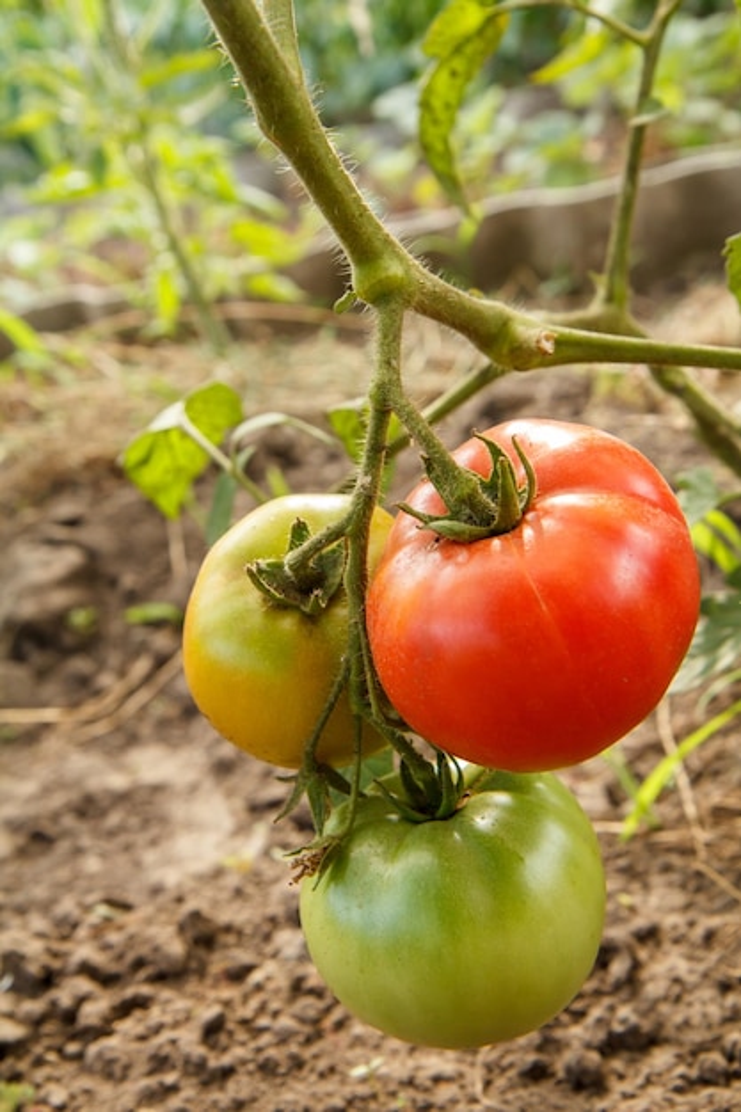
**width of the green calyx at (478, 496)?**
approx. 2.5 cm

**Would a ruler show the red tomato at (539, 604) as wider than 10 cm?**
no

**Any idea how wide the yellow-green tomato at (461, 913) is?**
approx. 6.8 cm

